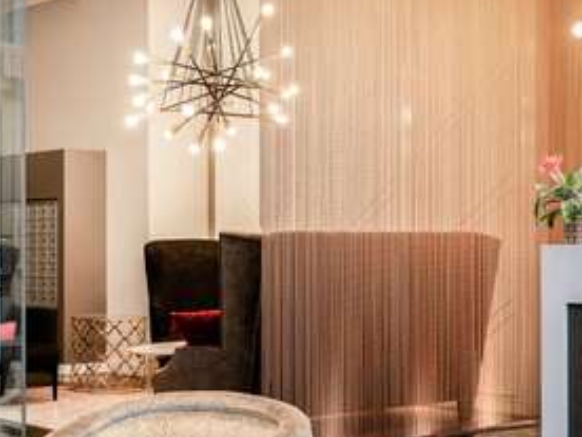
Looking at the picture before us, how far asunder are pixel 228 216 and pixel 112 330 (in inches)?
58.6

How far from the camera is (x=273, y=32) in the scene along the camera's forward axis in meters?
6.47

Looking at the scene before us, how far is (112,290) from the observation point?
33.7ft

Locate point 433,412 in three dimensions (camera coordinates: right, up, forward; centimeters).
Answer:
(82, -113, 710)

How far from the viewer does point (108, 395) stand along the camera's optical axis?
9.32m

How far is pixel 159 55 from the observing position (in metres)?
10.5

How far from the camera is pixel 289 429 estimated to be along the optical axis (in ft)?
11.2

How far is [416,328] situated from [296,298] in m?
0.91

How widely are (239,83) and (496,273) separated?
2469 millimetres

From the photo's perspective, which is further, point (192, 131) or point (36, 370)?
point (192, 131)

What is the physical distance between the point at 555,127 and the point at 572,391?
2.21 metres

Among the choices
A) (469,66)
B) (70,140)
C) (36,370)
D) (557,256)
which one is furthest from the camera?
(70,140)

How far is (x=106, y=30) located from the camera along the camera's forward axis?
10518 mm

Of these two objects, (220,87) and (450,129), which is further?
(220,87)

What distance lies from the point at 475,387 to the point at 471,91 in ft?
5.78

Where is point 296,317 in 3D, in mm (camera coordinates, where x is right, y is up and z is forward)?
(25, -523, 6372)

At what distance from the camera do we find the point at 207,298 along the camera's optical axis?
10.1 metres

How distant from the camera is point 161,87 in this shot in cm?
1040

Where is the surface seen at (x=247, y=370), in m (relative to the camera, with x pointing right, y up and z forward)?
(-0.23, -0.82, 6.49)

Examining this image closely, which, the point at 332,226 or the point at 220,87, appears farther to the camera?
the point at 220,87

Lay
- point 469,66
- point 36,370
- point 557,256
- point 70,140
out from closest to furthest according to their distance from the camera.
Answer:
1. point 557,256
2. point 469,66
3. point 36,370
4. point 70,140

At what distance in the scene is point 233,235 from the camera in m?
6.49

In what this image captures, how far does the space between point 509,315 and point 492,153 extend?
1.02m
